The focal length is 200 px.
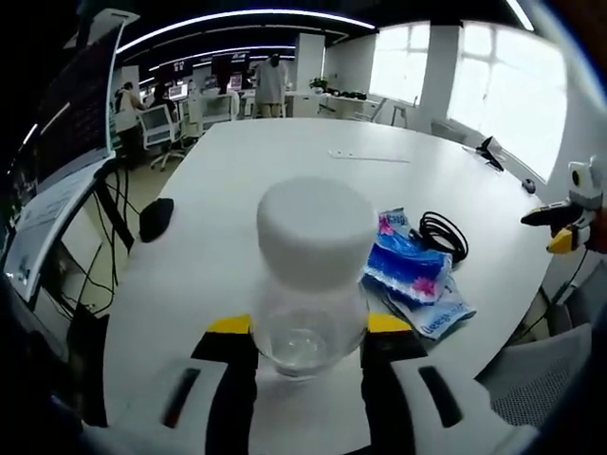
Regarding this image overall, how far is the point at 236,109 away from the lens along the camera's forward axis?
6.889 ft

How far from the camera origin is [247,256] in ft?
0.846

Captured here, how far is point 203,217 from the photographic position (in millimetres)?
310

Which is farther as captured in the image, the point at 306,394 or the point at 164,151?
the point at 164,151

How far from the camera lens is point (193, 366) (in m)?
0.050

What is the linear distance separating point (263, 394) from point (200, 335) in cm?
9.2

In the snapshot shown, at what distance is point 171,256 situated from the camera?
242 mm

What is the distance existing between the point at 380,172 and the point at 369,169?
32 millimetres

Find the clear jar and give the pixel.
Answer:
(306,275)

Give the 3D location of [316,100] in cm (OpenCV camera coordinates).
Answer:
(11.0, -209.6, 287.0)

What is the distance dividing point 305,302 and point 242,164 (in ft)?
1.568

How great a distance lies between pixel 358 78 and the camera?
13.525 ft

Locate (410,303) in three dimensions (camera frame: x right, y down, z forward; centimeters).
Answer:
(11.4, 8.8, 19.5)

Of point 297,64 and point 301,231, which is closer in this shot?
point 301,231

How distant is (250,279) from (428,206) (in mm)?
390

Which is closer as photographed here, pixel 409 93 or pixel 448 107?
pixel 448 107

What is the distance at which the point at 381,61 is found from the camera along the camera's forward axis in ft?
10.242

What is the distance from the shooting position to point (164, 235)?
26.9cm
